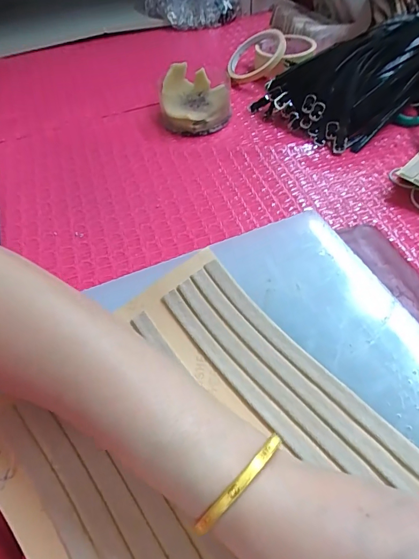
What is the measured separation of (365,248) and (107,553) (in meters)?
0.285

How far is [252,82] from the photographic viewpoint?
1.820 ft

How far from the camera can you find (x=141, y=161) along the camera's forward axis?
0.457 meters

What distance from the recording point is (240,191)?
41.1cm

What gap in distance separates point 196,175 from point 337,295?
234mm

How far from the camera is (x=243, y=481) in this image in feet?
0.489

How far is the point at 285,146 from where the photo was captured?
45.6 centimetres

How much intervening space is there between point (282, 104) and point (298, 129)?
40mm

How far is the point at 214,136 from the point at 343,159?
0.163 m

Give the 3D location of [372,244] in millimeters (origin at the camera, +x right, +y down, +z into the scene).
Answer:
(143, -30, 327)

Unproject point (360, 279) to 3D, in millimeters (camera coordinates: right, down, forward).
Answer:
(113, 0, 280)

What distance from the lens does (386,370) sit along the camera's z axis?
0.236 meters

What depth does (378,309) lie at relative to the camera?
10.38 inches

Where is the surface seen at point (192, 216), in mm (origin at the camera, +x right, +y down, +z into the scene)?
(-18, -66, 393)

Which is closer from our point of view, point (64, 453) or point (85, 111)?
point (64, 453)

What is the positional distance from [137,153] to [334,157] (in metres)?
0.240

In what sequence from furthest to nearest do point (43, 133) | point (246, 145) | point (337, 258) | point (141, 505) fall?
1. point (43, 133)
2. point (246, 145)
3. point (337, 258)
4. point (141, 505)

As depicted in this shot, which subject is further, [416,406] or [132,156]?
[132,156]

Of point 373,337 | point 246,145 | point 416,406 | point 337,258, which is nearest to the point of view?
point 416,406

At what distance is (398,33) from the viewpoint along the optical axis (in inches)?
17.85

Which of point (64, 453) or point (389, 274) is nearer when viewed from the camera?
point (64, 453)

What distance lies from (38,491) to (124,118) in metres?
0.487

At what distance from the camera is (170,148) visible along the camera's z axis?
1.533 feet
